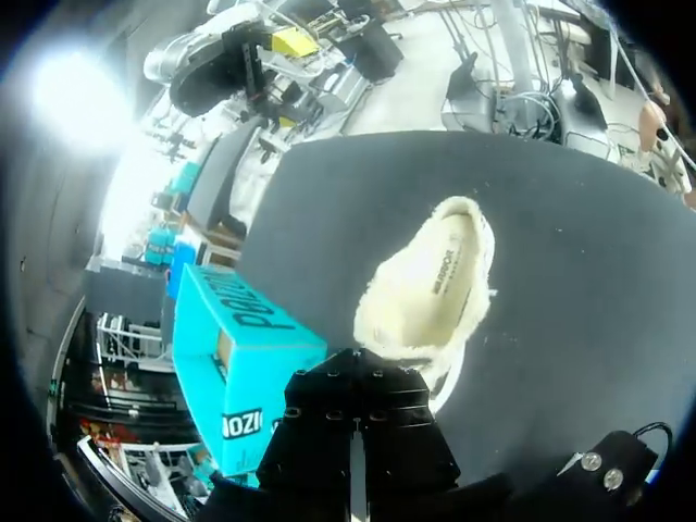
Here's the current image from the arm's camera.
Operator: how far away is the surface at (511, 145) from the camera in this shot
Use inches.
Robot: approximately 9.0in
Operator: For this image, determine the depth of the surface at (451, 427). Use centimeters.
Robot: approximately 20.5cm
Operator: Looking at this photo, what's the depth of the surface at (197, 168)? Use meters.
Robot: approximately 1.952m
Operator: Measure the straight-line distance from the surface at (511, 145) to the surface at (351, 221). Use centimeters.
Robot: approximately 27.6cm
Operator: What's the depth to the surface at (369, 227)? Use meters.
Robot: approximately 0.340m
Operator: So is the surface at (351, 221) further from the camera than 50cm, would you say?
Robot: no
